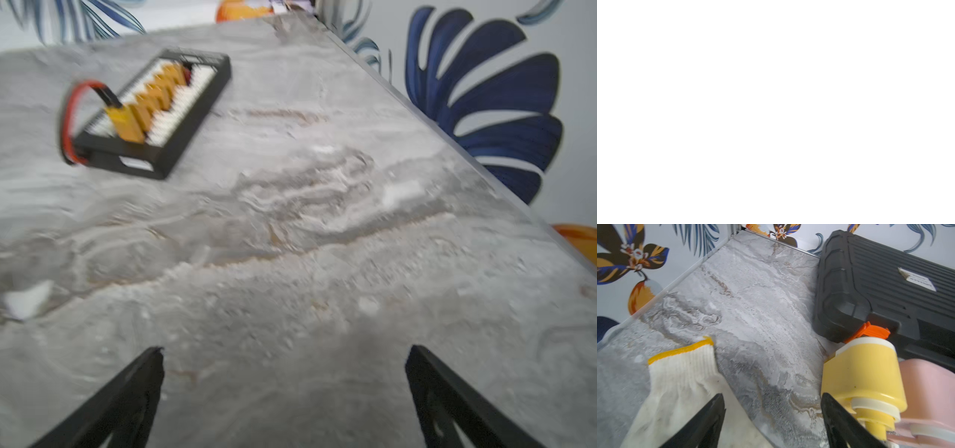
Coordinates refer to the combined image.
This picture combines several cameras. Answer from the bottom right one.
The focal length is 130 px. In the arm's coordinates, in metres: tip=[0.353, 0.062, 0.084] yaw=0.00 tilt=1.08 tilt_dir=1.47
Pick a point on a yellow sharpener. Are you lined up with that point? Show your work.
Yellow sharpener: pixel (862, 375)
Spot straight below the gripper: (762, 409)
Error right in the image ≈ 0.086 m
Error up in the image ≈ 0.021 m
Image right, in the arm's axes = (cos(yaw), sin(yaw)) = (cos(0.00), sin(0.00)) = (1.000, 0.000)
Image up, in the arm's axes = (-sin(yaw), cos(yaw)) = (0.000, 1.000)
Move = error right * image right + error up * image up = 0.086 * (1.000, 0.000) + 0.021 * (0.000, 1.000) = (0.086, 0.021) m
Target = tip + move = (0.353, 0.062) + (0.086, 0.021) = (0.439, 0.083) m
Distance to move = sqrt(0.086^2 + 0.021^2) = 0.089 m
Lined up (within 0.02 m)? 0.089 >= 0.02, so no
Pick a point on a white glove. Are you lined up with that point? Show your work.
White glove: pixel (680, 378)
Spot straight below the gripper: (762, 409)
Error right in the image ≈ -0.097 m
Error up in the image ≈ 0.026 m
Image right, in the arm's axes = (cos(yaw), sin(yaw)) = (cos(0.00), sin(0.00)) = (1.000, 0.000)
Image up, in the arm's axes = (-sin(yaw), cos(yaw)) = (0.000, 1.000)
Move = error right * image right + error up * image up = -0.097 * (1.000, 0.000) + 0.026 * (0.000, 1.000) = (-0.097, 0.026) m
Target = tip + move = (0.353, 0.062) + (-0.097, 0.026) = (0.256, 0.088) m
Distance to move = sqrt((-0.097)^2 + 0.026^2) = 0.100 m
Lined up (within 0.02 m)? 0.100 >= 0.02, so no
